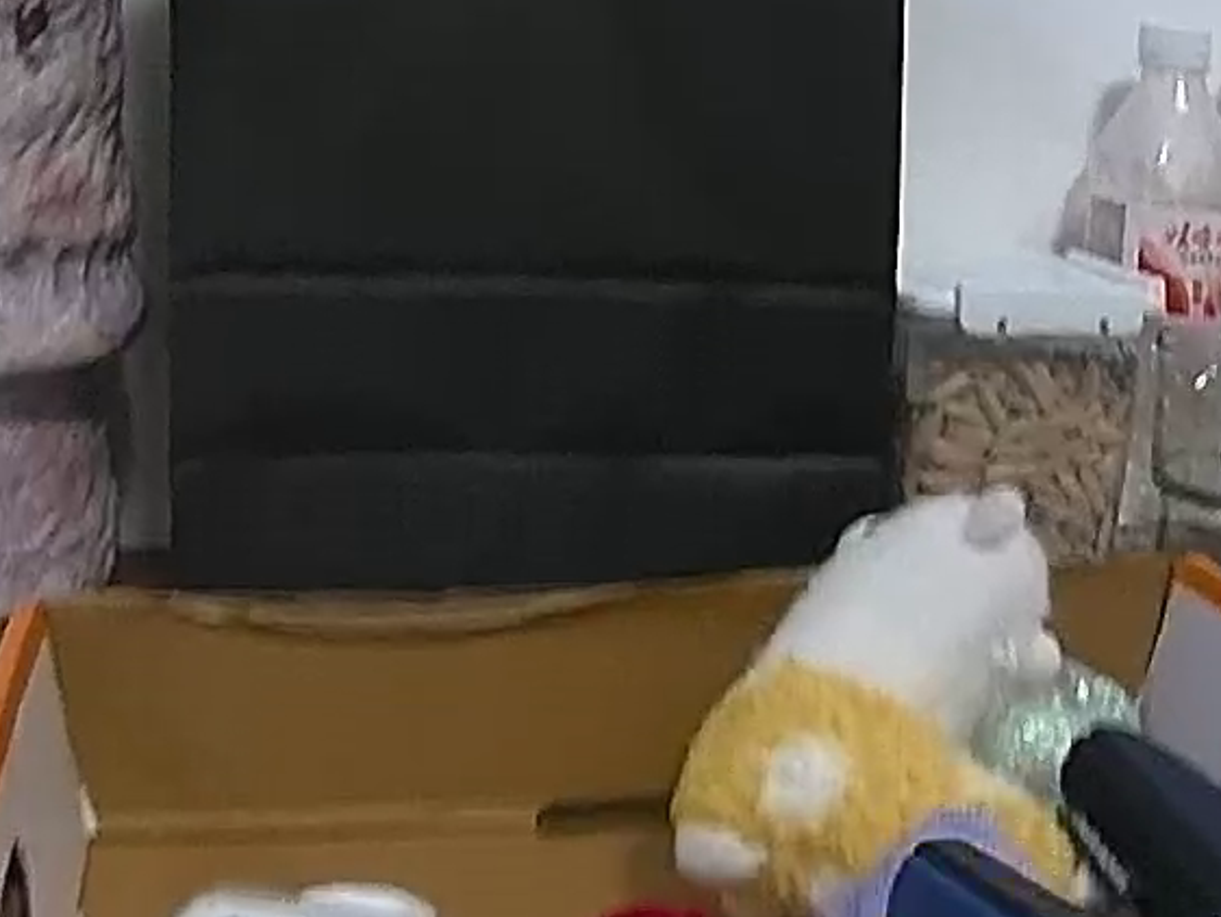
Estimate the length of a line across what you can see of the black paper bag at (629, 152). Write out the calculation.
Physical size ≈ 25.2 cm
Edges: (165, 146), (901, 156)
Size in pixels = sqrt((901 - 165)^2 + (156 - 146)^2) = 736 px
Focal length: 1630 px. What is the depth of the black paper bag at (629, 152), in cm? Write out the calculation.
Depth = focal length * physical size / size in pixels = 1630 * 25.2 / 736 = 55.8 cm
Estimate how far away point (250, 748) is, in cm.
42.2
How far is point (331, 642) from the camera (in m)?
0.42
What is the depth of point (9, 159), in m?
0.53
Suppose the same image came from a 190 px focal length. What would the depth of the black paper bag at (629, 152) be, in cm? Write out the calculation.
Depth = focal length * physical size / size in pixels = 190 * 25.2 / 736 = 6.5 cm
